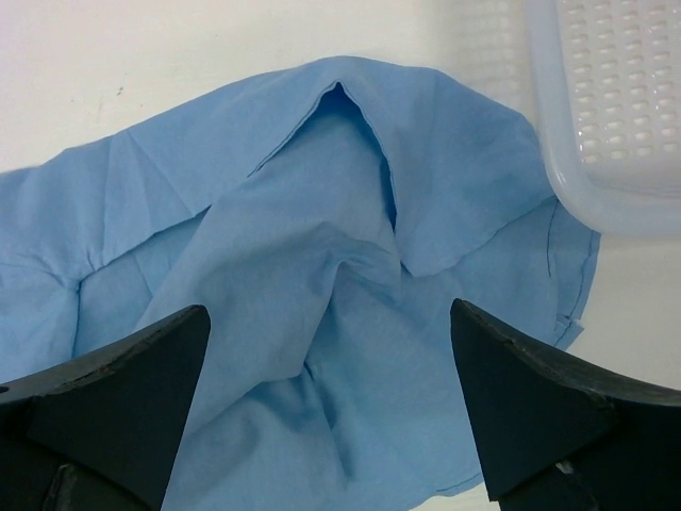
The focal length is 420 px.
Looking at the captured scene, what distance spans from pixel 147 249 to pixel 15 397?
0.774ft

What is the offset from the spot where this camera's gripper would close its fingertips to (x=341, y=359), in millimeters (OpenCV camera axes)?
(4, 48, 132)

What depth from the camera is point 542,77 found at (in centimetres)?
17.7

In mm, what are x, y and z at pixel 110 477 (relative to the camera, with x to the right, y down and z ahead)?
(-48, 46, 87)

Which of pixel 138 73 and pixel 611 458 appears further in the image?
pixel 138 73

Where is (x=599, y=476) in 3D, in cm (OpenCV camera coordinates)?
(4.0, 3.4, 6.5)

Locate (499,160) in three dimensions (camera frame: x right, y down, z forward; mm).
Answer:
(102, -64, 272)

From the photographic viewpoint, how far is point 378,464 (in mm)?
284

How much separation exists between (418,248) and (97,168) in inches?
9.15

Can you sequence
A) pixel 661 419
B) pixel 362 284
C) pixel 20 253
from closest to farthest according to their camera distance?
pixel 661 419, pixel 362 284, pixel 20 253

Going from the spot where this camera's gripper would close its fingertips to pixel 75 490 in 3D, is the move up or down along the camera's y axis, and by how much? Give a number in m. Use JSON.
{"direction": "down", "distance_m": 0.023}

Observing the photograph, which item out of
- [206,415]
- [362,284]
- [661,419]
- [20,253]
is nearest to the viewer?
[661,419]

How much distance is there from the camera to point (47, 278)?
0.298 metres

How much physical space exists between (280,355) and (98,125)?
0.707 feet

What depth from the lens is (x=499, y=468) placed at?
10.4 cm

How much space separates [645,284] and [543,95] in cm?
17.1

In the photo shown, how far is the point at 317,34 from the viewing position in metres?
0.286

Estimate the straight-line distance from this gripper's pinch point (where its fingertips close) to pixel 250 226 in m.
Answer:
0.089

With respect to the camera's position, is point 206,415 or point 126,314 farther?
point 126,314

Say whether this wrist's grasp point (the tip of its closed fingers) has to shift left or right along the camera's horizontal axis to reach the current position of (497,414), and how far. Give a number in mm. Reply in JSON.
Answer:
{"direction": "right", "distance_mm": 44}

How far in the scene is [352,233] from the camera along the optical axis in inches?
8.91

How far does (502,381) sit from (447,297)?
0.180 meters

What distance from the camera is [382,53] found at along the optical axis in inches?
11.10

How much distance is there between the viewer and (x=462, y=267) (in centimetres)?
27.9

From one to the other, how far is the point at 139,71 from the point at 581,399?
33.2cm

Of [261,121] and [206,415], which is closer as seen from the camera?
[206,415]

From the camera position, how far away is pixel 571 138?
17.9cm
